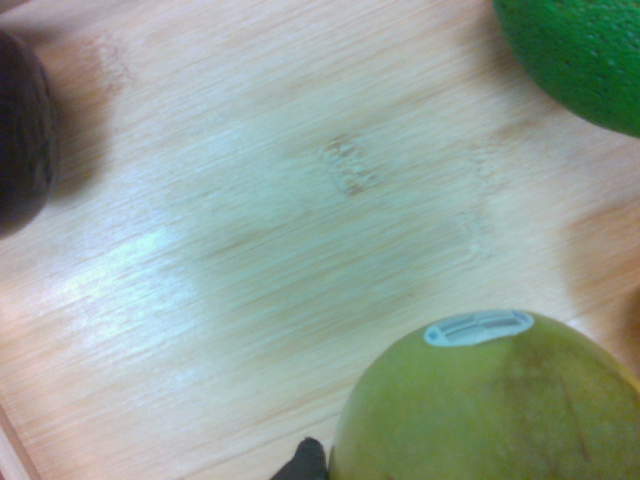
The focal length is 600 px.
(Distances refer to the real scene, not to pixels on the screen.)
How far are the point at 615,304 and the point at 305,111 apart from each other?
0.126 m

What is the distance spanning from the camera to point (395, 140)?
0.200 meters

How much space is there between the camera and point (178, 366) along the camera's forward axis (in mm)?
205

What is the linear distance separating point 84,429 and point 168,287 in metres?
0.056

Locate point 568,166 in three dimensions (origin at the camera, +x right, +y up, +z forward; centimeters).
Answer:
(8.3, 2.3, 20.5)

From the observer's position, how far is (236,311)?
0.204m

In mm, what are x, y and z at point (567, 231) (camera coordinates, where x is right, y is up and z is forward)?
(84, 1, 207)

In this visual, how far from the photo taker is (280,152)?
199mm

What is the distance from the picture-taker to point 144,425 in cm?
20.7

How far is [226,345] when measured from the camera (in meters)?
0.205

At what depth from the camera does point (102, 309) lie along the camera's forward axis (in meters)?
0.201

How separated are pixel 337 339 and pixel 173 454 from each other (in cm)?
6.9

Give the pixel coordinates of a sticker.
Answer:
(478, 328)

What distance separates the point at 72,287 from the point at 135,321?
2.3 centimetres

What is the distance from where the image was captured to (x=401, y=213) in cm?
20.3
